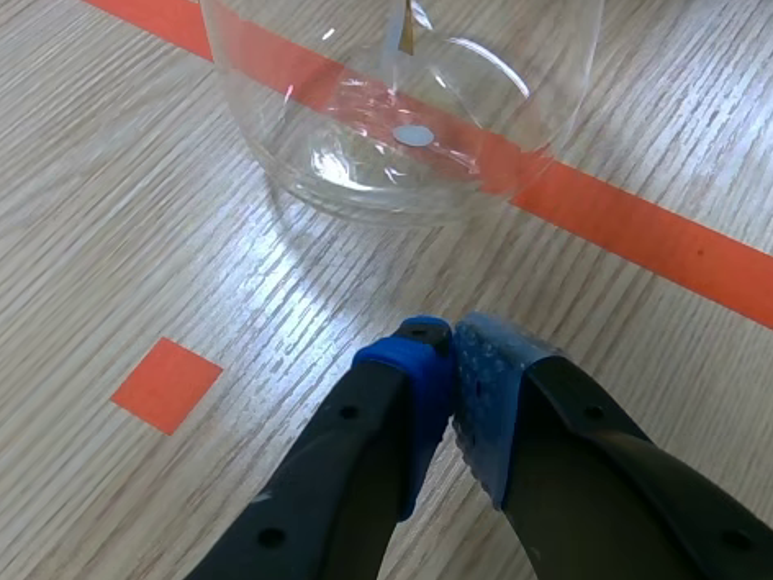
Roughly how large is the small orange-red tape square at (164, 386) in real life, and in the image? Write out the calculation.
Actual span ≈ 1.9 cm
Edges: (141, 417), (191, 352)
Span in pixels = √((191 - 141)² + (417 - 352)²) = 82 px
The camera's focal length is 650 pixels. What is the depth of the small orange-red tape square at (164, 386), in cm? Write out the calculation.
Distance from the camera = focal length · actual span / span in pixels = 650 · 1.9 / 82 = 15.1 cm
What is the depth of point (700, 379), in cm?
14.7
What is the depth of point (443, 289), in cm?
16.4
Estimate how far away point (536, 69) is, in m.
0.20
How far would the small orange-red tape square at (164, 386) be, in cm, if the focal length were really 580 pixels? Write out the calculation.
Distance from the camera = focal length · actual span / span in pixels = 580 · 1.9 / 82 = 13.4 cm
